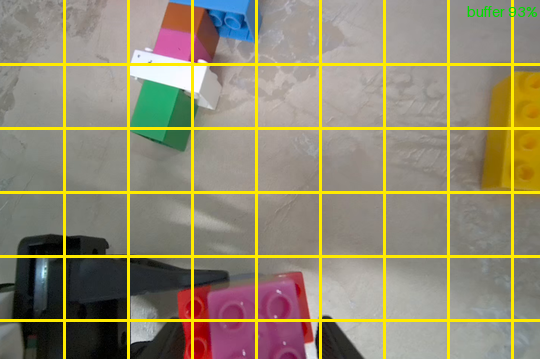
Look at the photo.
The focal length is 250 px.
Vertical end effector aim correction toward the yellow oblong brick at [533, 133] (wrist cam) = up
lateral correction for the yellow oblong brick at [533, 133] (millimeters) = right 159
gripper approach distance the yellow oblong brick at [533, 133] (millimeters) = 80
